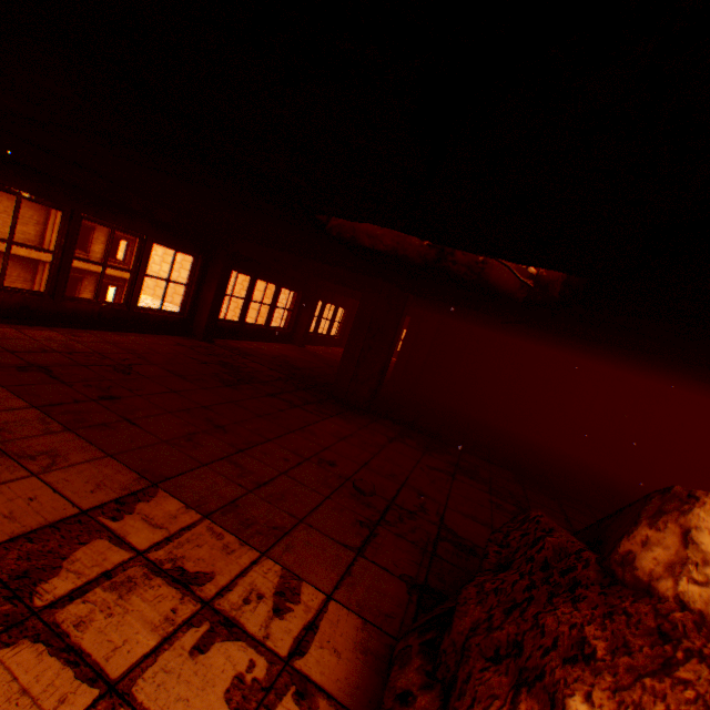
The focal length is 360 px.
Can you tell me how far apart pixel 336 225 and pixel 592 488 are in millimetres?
7419

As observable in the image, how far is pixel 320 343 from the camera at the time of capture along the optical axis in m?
16.1

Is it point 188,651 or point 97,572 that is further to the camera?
point 97,572

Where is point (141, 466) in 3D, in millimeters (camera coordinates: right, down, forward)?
(-1862, 972, 3096)

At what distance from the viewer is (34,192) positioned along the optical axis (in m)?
5.38

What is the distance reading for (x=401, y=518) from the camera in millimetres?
3660

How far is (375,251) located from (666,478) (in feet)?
36.3

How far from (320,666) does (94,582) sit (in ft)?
4.29

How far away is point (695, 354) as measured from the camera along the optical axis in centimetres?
396

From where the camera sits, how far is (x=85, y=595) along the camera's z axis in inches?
73.5

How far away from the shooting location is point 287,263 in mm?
8023

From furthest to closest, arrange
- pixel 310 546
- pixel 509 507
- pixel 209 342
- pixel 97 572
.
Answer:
pixel 209 342, pixel 509 507, pixel 310 546, pixel 97 572

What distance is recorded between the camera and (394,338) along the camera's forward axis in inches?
284

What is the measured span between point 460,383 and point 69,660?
11003 millimetres

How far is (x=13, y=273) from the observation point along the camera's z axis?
18469mm

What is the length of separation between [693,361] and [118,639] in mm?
5905

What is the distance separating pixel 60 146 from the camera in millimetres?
4445

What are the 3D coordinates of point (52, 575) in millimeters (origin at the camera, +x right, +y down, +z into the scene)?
(-1628, 1186, 1912)

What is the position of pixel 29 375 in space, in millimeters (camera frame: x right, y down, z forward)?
(-3733, 235, 4070)

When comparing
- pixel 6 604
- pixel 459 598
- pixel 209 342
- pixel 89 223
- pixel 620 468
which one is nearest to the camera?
pixel 459 598

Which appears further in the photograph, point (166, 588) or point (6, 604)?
point (166, 588)

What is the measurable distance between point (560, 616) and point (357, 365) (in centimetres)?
625

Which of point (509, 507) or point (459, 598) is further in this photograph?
point (509, 507)
